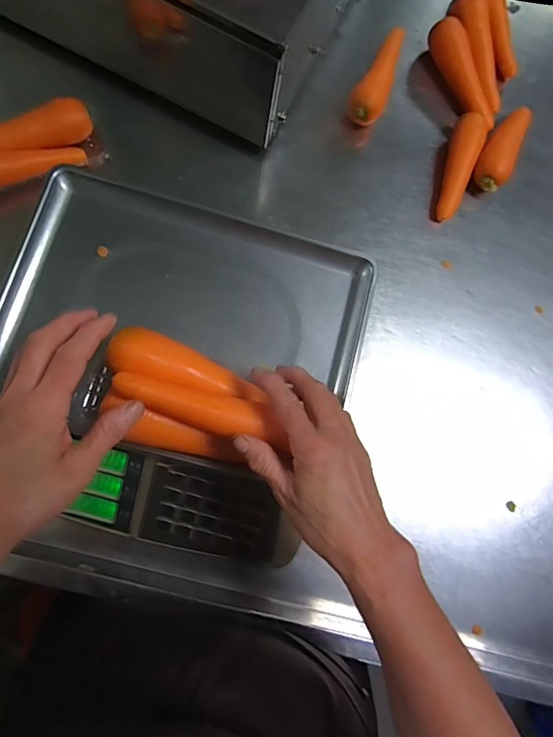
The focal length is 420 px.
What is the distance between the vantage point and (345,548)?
284mm

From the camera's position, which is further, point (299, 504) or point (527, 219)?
point (527, 219)

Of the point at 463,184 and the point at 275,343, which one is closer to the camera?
the point at 275,343

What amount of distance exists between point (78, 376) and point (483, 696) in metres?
0.33

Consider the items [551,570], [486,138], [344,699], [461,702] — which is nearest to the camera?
[461,702]

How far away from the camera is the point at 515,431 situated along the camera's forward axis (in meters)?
0.53

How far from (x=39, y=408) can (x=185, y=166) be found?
1.410 feet

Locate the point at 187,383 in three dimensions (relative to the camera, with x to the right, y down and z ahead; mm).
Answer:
(-74, 12, 346)

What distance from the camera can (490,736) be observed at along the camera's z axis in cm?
25.9

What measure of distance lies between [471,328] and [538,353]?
3.54 inches

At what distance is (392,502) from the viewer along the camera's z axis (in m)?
0.53

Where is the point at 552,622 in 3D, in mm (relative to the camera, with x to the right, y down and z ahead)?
(324, 299, 506)

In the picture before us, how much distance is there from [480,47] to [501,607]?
73.4 cm

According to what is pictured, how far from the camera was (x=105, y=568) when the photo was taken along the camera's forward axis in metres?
0.46

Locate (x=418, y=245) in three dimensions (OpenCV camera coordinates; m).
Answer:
(0.193, -0.169, 0.565)

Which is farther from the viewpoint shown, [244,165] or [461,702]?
[244,165]

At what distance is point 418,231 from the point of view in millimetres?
572

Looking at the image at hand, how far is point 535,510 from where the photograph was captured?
51.7cm

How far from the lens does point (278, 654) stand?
361mm

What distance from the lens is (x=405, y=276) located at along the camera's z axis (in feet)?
1.82

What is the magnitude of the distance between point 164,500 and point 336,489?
0.21 metres

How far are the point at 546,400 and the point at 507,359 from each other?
6.9 centimetres

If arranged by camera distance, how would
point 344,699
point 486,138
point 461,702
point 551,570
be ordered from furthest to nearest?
point 486,138 → point 551,570 → point 344,699 → point 461,702
